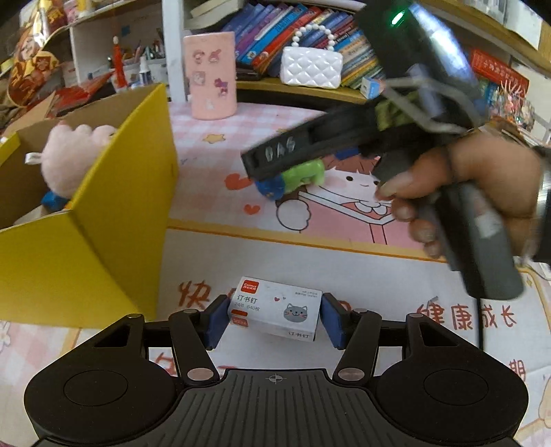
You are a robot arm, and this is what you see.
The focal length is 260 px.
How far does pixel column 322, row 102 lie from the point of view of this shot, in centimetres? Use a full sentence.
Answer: From the viewpoint of this photo, pixel column 322, row 102 is 48.3 cm away.
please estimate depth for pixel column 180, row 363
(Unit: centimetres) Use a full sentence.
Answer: The camera sees pixel column 180, row 363 at a depth of 6.4 cm.
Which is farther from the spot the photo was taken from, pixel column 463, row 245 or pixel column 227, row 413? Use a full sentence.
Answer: Between pixel column 463, row 245 and pixel column 227, row 413, the object deeper in the scene is pixel column 463, row 245.
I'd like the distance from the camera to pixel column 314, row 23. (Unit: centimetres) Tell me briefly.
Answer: Pixel column 314, row 23 is at a depth of 40.0 cm.
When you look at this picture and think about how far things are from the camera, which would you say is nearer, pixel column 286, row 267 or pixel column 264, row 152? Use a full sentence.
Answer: Between pixel column 286, row 267 and pixel column 264, row 152, the one that comes first in depth is pixel column 264, row 152.
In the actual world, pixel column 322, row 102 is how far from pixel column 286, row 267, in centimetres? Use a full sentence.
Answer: distance from pixel column 322, row 102 to pixel column 286, row 267 is roughly 41.9 cm
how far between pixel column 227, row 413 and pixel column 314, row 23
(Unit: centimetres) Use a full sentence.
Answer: The direct distance between pixel column 227, row 413 and pixel column 314, row 23 works out to 61.0 cm.
